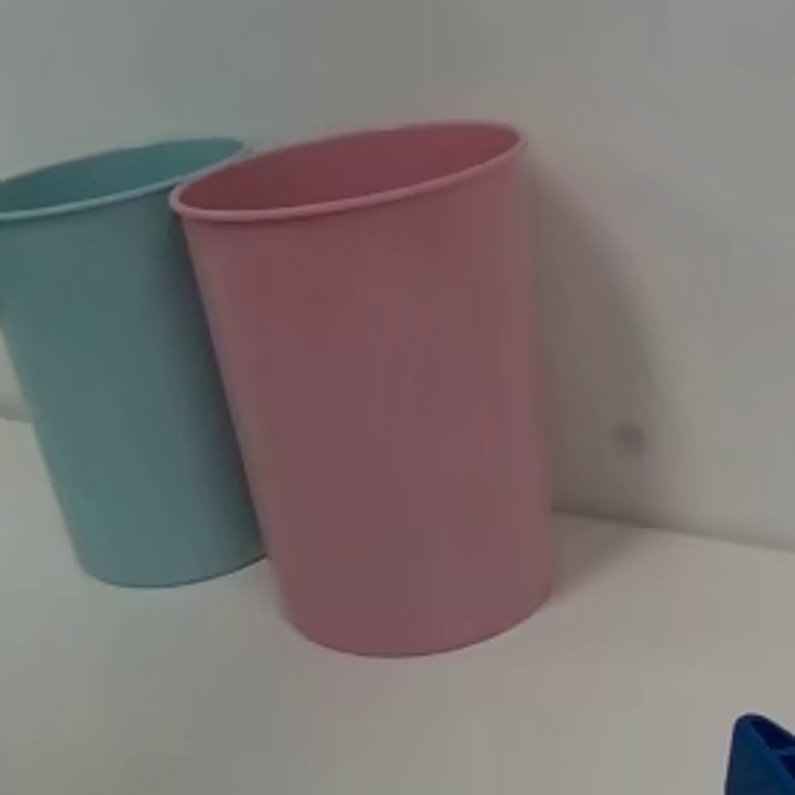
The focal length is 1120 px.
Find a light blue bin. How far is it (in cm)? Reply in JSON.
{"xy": [97, 308], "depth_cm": 55.9}
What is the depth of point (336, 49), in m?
0.59
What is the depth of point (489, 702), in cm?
49.3
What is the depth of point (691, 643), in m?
0.50
